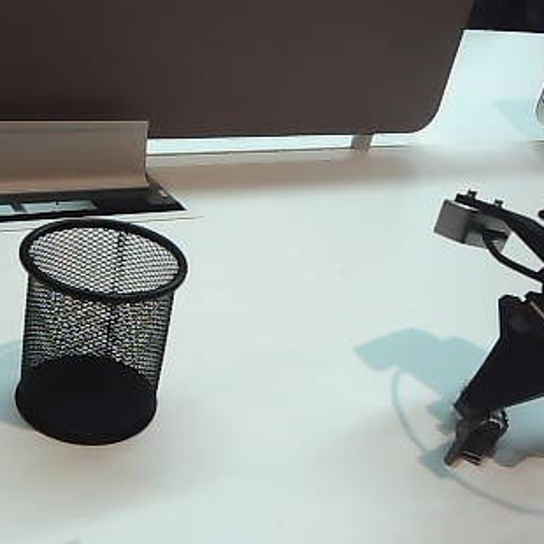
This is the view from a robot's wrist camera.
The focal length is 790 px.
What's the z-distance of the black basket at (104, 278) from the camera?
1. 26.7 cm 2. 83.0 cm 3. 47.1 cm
3
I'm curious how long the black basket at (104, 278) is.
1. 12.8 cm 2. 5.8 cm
1
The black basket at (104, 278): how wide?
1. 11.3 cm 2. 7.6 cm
2
